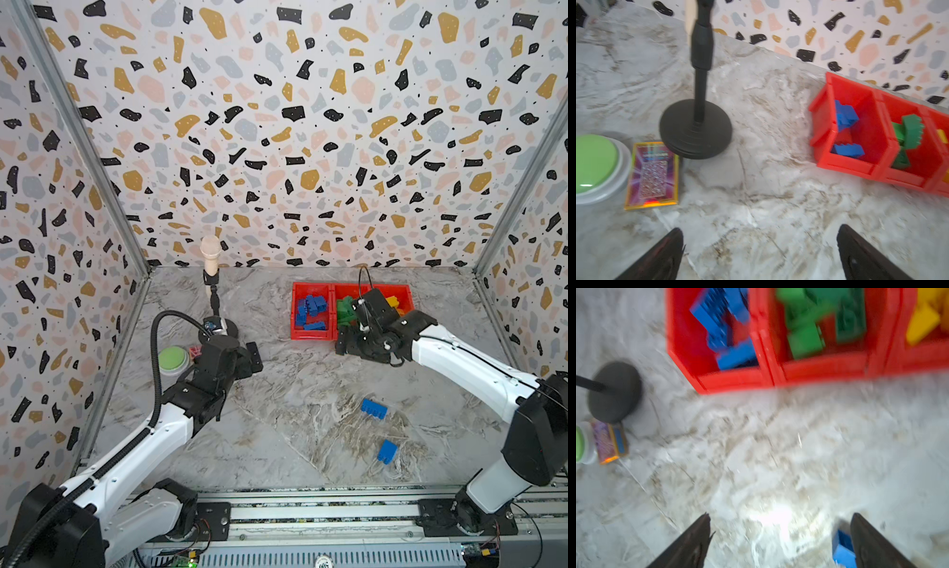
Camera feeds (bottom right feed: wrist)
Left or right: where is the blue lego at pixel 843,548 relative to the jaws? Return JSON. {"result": "right"}
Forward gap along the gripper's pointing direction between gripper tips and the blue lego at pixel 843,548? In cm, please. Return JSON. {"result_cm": 4.8}
